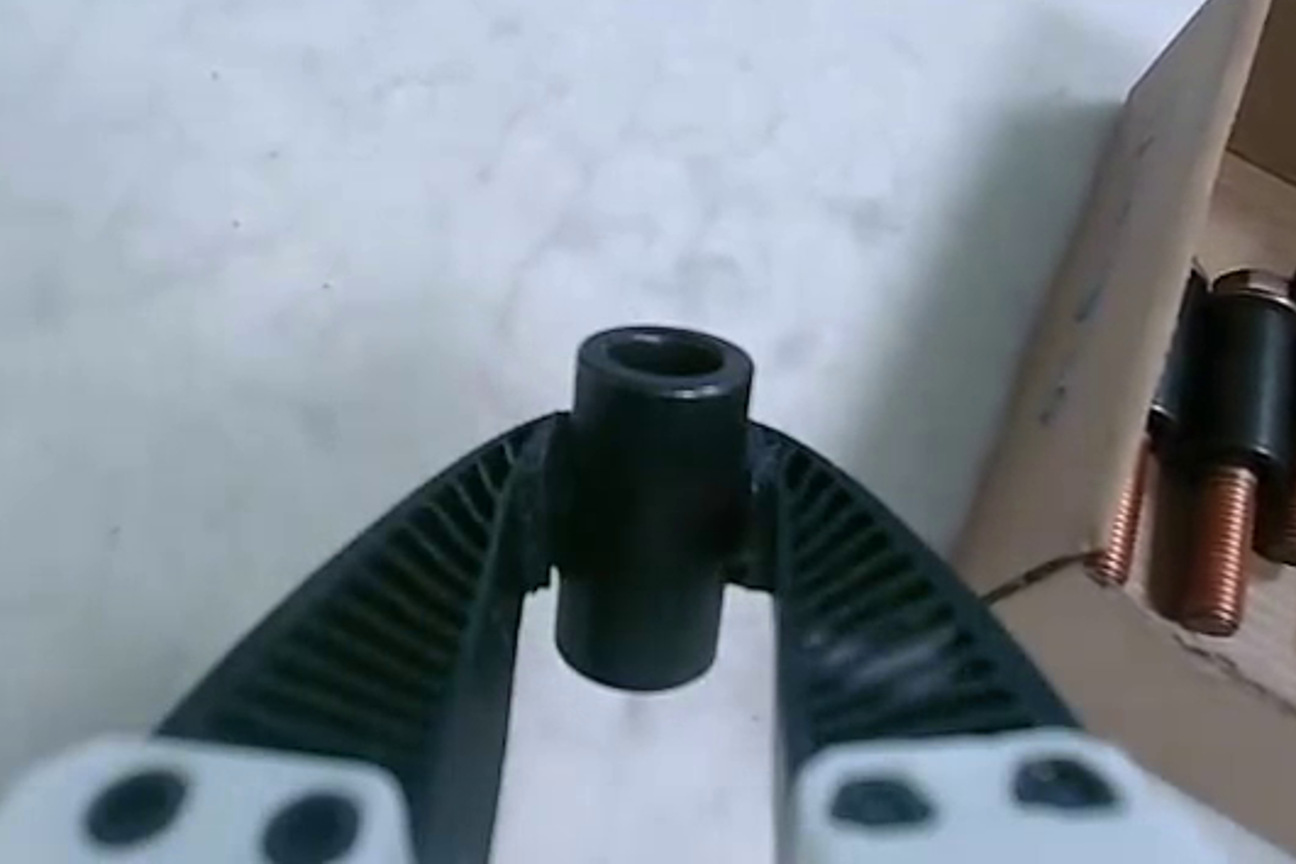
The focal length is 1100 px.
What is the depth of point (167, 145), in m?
0.21
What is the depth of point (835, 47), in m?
0.26
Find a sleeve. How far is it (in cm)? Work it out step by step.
Position in the image: (655, 535)
Edge pixels: (634, 688), (674, 327)
Apparent span = √((674 − 634)² + (688 − 327)²) = 363 px
True span ≈ 4.2 cm
Distance from the camera = focal length × true span / apparent span = 1100 × 4.2 / 363 = 12.7 cm
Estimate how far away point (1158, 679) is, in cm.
15.8
